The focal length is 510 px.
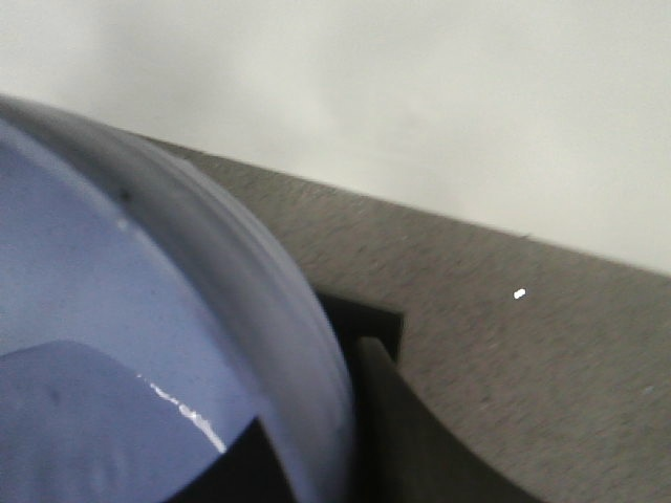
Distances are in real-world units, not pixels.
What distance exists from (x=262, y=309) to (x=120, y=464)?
104mm

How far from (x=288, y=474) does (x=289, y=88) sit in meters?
0.339

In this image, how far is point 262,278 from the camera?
0.298ft

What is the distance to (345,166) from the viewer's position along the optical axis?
44.0cm

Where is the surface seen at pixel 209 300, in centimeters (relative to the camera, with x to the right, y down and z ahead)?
(-2.0, 0.9, 7.9)

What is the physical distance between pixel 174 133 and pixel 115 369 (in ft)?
0.994

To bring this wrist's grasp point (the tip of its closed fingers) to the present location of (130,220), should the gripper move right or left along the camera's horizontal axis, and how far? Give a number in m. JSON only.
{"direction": "left", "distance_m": 0.033}

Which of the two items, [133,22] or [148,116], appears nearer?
[133,22]

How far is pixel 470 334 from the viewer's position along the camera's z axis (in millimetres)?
408

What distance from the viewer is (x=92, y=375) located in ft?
0.530

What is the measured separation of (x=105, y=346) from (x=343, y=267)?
0.888 feet

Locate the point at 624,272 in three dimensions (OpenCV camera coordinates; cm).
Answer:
(25.5, 2.9, 46.3)

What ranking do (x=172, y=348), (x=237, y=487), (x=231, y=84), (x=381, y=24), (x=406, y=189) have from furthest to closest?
(x=406, y=189)
(x=231, y=84)
(x=381, y=24)
(x=172, y=348)
(x=237, y=487)

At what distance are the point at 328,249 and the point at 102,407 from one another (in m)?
0.279

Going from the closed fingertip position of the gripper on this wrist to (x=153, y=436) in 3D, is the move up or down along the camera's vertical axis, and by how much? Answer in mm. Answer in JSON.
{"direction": "down", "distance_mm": 26}

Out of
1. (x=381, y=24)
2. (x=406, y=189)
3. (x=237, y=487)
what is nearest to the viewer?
(x=237, y=487)

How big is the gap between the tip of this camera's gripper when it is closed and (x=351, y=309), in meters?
0.283

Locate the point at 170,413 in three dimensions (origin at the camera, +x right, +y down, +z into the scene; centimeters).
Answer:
(-5.0, 5.2, 15.4)

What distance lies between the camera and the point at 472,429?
36.9 centimetres

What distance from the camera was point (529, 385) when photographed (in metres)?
0.394

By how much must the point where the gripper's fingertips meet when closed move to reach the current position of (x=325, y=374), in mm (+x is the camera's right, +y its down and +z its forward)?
(-3, -8, -26)

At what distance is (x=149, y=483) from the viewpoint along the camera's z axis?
150 millimetres

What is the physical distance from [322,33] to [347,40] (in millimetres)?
17

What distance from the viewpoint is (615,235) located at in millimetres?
483

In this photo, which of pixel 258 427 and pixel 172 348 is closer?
pixel 258 427

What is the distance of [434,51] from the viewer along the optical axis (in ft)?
1.103

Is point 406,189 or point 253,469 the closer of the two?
point 253,469
